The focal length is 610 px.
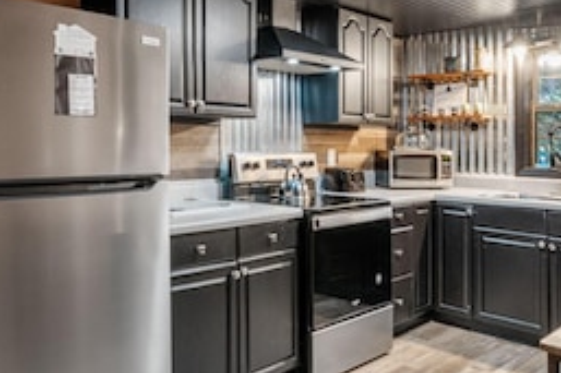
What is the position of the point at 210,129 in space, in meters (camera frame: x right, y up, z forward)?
(-0.42, 0.34, 3.56)

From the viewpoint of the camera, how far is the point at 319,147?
4.40 meters

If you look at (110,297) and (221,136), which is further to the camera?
(221,136)

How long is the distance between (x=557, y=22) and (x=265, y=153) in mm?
2397

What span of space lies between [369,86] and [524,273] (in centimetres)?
158

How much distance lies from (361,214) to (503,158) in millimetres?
1753

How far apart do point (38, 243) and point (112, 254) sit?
28 centimetres

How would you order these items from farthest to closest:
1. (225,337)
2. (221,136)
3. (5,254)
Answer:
(221,136)
(225,337)
(5,254)

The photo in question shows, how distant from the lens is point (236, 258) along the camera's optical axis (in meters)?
2.87

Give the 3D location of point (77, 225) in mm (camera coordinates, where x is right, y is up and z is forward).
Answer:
(-677, -125, 1994)

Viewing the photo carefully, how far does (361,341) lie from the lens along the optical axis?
11.6 ft

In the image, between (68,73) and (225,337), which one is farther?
(225,337)

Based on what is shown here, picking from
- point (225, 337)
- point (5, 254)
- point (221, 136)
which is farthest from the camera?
point (221, 136)

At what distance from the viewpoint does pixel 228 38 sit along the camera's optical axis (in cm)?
327

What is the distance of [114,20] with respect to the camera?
2.08 meters

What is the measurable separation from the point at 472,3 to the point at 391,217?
156 cm

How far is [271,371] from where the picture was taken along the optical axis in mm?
3088

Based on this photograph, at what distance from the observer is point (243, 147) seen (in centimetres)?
378

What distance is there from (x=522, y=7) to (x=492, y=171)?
124 cm

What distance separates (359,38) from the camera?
4.30 meters

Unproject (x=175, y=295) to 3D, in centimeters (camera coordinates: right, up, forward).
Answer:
(-45, -45, 260)

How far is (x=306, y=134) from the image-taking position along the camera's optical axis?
429 cm
